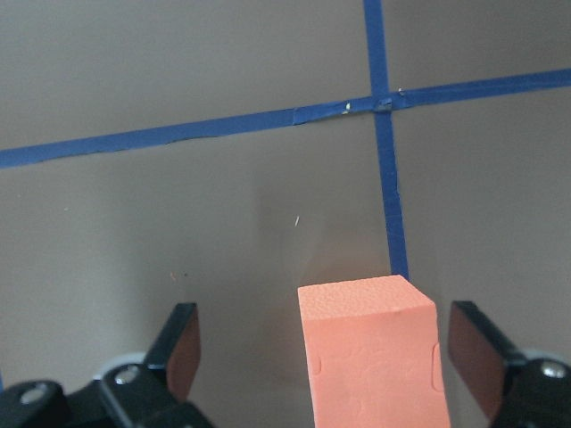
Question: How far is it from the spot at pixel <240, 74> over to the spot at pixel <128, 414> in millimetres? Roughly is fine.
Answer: 188 mm

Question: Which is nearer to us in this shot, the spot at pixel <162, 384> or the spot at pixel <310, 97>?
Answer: the spot at pixel <162, 384>

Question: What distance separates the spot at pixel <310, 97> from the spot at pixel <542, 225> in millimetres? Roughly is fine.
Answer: 151 mm

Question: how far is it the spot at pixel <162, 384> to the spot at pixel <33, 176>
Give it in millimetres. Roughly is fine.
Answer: 182 mm

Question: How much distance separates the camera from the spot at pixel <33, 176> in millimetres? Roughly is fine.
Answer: 234 mm

